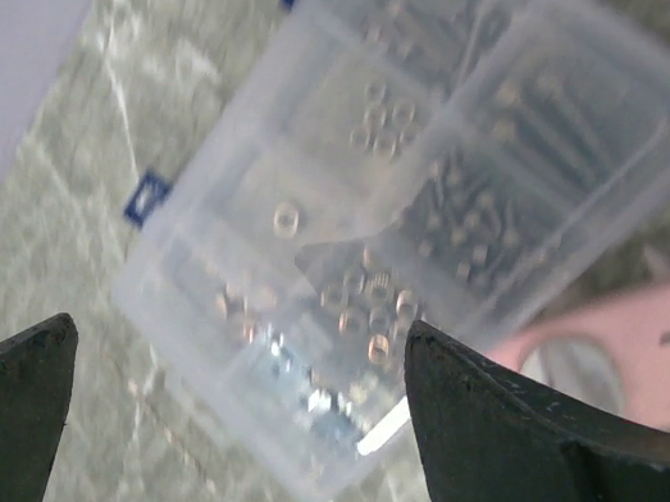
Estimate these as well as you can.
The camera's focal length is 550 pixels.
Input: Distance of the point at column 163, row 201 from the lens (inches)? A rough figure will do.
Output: 11 in.
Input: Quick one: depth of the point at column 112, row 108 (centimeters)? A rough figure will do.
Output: 28 cm.
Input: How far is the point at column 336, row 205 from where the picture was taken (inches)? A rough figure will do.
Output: 10 in.
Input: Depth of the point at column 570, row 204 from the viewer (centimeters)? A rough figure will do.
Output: 22 cm.
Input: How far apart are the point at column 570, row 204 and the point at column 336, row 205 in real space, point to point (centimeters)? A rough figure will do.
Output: 9 cm.
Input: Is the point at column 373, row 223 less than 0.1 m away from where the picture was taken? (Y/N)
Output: N.
